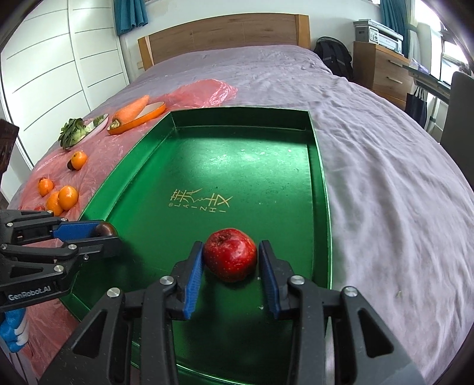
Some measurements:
Does the carrot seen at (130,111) lie within pixel columns 0 to width / 2?
Answer:
yes
If you packed items into a bag while scanning the picture left to right, would the carrot go in after the red apple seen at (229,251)?
Answer:
no
Suppose the image is rotated 180 degrees. Which of the red apple or the carrot would end up nearer the top edge?
Answer:
the red apple
In a depth map from this camera where larger values mean farther, would the red apple have a larger value than the carrot?
Answer:
no
